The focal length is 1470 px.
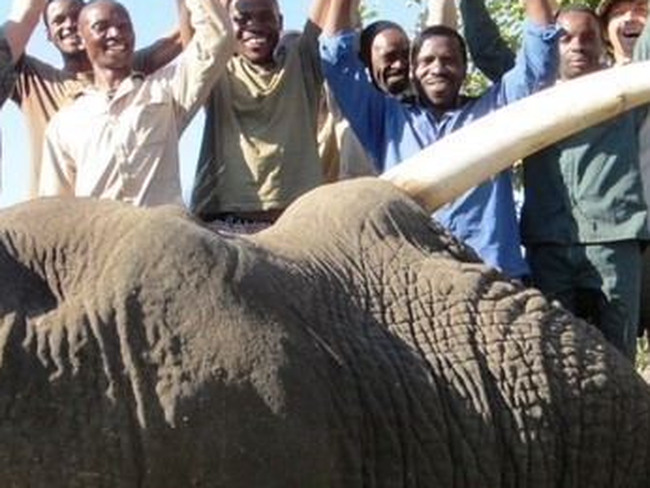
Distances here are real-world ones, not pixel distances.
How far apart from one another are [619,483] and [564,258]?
1539mm

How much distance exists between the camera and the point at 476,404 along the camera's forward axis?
4310mm

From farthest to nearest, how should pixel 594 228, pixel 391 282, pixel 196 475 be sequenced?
pixel 594 228 > pixel 391 282 > pixel 196 475

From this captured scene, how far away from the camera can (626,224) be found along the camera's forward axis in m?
5.84

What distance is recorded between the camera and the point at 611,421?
179 inches

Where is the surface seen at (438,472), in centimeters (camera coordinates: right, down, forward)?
(33, 65, 423)

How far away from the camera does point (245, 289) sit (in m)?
3.98

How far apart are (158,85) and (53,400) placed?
8.55 feet

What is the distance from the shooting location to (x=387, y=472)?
415 cm

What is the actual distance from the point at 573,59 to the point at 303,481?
288 centimetres

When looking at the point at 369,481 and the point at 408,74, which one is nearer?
the point at 369,481

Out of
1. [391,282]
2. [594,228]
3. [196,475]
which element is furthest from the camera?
[594,228]

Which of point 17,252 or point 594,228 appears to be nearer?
point 17,252

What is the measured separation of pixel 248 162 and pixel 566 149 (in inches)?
54.3

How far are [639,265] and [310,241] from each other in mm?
1915

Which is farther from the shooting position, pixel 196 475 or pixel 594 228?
pixel 594 228

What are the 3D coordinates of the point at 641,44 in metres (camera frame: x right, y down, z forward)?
(1.33, -0.84, 6.18)

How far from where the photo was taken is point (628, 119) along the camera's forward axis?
6.04 metres

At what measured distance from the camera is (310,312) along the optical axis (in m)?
4.18

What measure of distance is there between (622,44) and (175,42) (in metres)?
2.11

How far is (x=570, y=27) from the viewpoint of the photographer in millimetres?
6198

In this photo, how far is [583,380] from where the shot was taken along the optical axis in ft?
14.8

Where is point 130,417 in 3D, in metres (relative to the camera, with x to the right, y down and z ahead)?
(-0.49, 0.44, 3.73)
